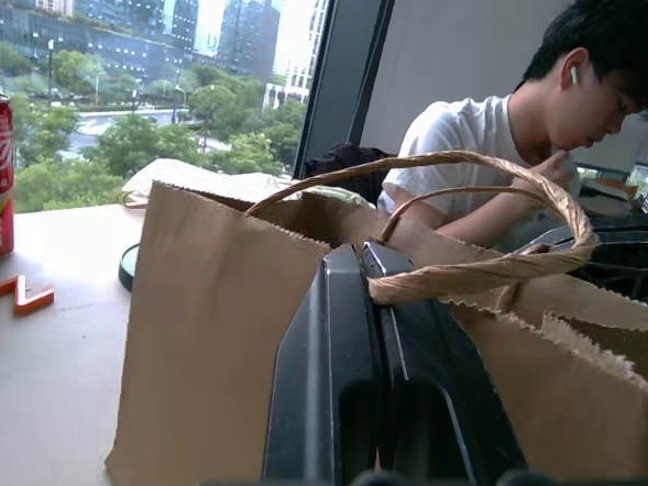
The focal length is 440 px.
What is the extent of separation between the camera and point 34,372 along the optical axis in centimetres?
28.4

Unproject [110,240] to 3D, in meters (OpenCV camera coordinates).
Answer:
(-0.247, -0.003, 0.499)

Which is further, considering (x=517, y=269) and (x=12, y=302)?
(x=12, y=302)

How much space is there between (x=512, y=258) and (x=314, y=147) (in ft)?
3.707

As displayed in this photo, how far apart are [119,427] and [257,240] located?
13.8 cm

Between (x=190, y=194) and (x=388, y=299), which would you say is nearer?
(x=388, y=299)

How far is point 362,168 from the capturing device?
0.201 metres

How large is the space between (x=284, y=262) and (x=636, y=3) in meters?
0.911

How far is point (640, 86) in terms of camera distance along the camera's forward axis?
2.463ft

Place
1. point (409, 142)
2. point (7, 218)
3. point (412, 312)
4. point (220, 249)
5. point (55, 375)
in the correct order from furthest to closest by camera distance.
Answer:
point (409, 142)
point (7, 218)
point (55, 375)
point (220, 249)
point (412, 312)

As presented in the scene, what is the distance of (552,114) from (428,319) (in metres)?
0.917

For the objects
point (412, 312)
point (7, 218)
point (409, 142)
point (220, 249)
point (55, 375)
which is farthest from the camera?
point (409, 142)

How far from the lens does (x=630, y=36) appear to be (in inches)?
28.79

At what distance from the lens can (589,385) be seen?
0.081 meters

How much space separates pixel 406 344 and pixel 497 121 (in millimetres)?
925

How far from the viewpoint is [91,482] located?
0.219 metres

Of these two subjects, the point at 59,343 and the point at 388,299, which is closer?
the point at 388,299

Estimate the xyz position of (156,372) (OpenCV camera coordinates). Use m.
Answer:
(-0.072, 0.056, 0.187)

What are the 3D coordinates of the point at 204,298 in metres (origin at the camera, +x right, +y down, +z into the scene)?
(-0.044, 0.021, 0.160)

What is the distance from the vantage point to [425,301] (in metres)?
0.071

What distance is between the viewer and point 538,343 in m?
0.086

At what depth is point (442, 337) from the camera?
0.065 m
